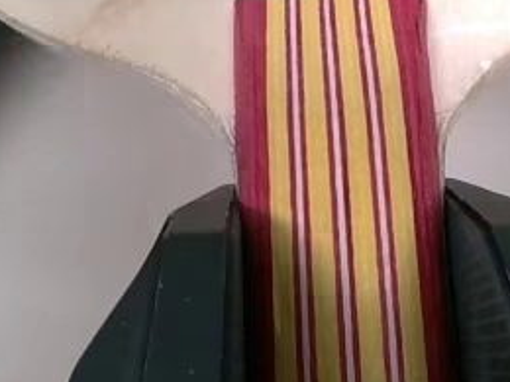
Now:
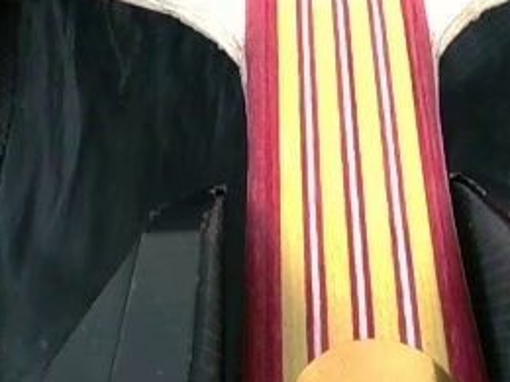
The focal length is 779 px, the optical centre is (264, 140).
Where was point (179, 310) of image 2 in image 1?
on the gripper
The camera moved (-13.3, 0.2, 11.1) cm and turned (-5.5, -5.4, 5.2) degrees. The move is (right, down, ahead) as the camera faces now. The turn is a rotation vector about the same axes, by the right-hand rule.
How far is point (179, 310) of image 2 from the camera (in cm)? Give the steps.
Same point in image 1: it moves with the camera, so can't triangulate
Estimated depth ≈ 6.8 cm
